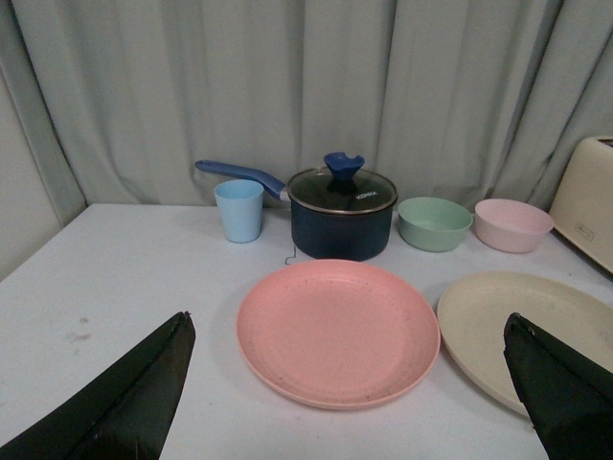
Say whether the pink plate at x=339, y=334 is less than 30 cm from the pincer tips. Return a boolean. false
